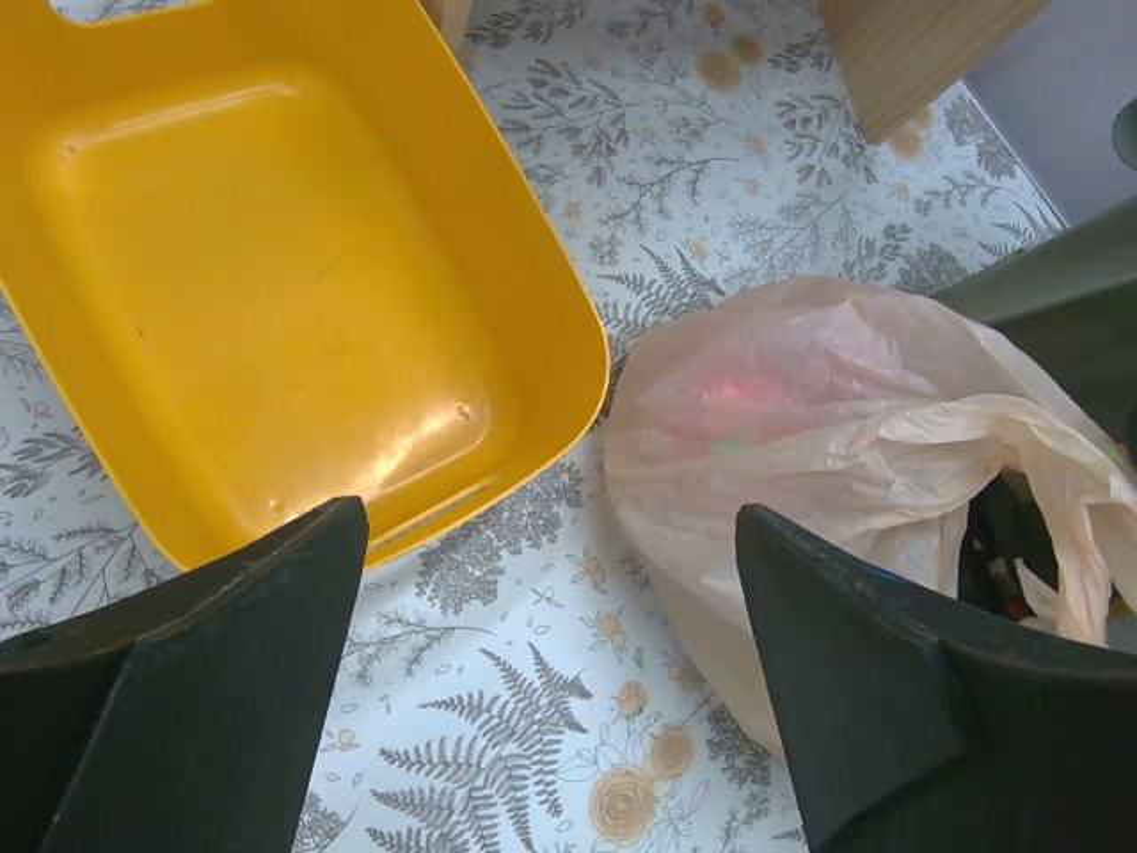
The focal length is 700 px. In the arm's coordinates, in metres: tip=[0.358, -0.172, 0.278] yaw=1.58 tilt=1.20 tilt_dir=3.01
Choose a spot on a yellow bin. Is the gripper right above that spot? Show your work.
Yellow bin: pixel (294, 288)
Going straight down, the gripper lands at: (403, 595)
Error right in the image ≈ -0.074 m
Error up in the image ≈ 0.168 m
Image right, in the arm's axes = (cos(yaw), sin(yaw)) = (cos(1.58), sin(1.58)) = (-0.009, 1.000)
Image up, in the arm's axes = (-sin(yaw), cos(yaw)) = (-1.000, -0.009)
Move = error right × image right + error up × image up = -0.074 × (-0.009, 1.000) + 0.168 × (-1.000, -0.009) = (-0.167, -0.076) m
Goal = tip + move = (0.358, -0.172) + (-0.167, -0.076) = (0.191, -0.248) m
Length of the move = √((-0.167)² + (-0.076)²) = 0.183 m
Lined up (within 0.02 m)? 0.183 ≥ 0.02, so no
